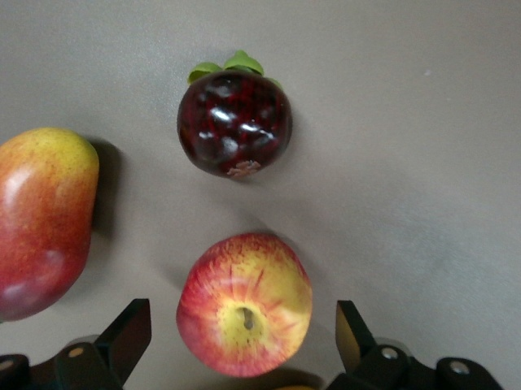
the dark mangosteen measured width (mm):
58
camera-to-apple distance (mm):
151
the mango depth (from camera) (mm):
163
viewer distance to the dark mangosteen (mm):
149
